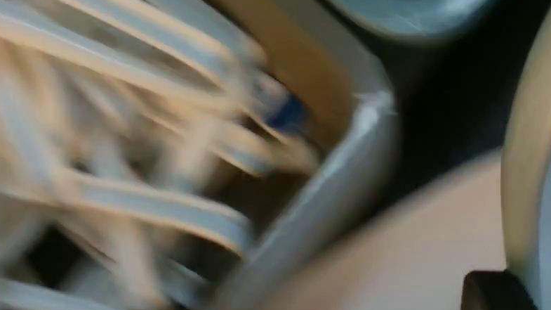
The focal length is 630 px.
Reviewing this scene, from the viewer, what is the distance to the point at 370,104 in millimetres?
214

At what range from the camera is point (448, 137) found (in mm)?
288

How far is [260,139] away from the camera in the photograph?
23.9cm

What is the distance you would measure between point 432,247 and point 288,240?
3.19 inches

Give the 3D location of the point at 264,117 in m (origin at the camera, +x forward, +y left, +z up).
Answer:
(0.237, 0.004, 0.014)

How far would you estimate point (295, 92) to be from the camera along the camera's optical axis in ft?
0.78

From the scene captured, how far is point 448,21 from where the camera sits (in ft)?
0.70

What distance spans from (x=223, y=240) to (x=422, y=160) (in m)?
0.11

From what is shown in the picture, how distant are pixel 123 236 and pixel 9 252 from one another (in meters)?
0.04

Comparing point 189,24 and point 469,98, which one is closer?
point 189,24

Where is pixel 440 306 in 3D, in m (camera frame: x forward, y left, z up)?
(0.253, -0.066, -0.061)

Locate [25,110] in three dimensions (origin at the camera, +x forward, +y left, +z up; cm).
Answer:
(22.4, 8.6, 1.5)

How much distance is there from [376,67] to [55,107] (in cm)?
11.1

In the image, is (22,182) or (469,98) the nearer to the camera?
(22,182)

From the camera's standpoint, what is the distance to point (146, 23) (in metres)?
0.23

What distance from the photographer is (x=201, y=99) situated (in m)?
0.23

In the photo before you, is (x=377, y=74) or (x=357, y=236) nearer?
(x=377, y=74)

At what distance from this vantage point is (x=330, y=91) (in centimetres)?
22.9

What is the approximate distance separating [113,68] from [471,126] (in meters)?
0.16

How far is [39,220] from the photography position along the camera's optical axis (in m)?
0.24

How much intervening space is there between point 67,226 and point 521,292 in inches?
7.44
